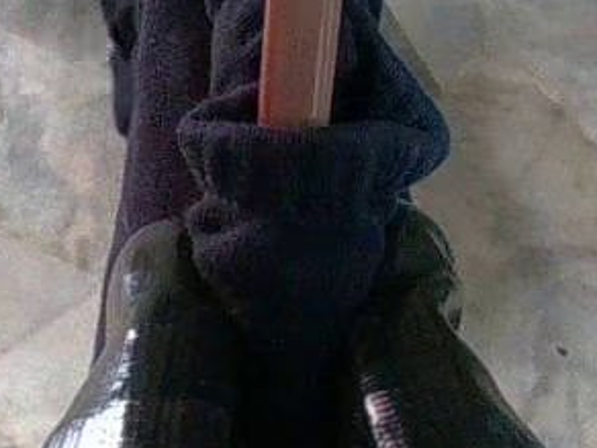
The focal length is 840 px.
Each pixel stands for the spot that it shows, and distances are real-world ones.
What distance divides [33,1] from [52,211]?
341 millimetres

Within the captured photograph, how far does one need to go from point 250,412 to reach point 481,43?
118.8 centimetres

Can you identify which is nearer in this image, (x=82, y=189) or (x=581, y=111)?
(x=82, y=189)

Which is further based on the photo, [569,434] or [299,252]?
[569,434]

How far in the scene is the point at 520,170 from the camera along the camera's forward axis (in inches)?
42.70

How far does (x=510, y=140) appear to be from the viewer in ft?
3.638

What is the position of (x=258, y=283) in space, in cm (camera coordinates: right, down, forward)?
(-0.4, 0.5, 6.9)

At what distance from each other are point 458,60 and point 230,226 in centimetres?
115.1

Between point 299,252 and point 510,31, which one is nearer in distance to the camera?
point 299,252

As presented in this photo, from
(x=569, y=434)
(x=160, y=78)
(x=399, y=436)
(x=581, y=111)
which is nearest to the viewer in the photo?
(x=399, y=436)

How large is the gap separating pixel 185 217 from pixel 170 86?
0.048 metres

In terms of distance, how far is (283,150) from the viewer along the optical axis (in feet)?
0.218

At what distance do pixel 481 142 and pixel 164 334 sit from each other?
1.068 meters

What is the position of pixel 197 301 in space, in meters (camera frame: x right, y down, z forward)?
(-0.009, 0.007, 0.071)

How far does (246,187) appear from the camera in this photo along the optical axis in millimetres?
68

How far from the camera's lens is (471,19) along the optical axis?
1.222 m

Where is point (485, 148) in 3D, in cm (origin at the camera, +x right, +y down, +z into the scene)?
(23.9, -9.9, 109.6)

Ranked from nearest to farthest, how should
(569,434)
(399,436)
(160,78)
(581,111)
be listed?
(399,436) < (160,78) < (569,434) < (581,111)

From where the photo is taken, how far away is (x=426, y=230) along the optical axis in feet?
0.259

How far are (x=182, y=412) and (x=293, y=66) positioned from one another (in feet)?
0.098

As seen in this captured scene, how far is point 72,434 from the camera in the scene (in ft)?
0.202

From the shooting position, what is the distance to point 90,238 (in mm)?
908

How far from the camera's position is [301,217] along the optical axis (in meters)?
0.068
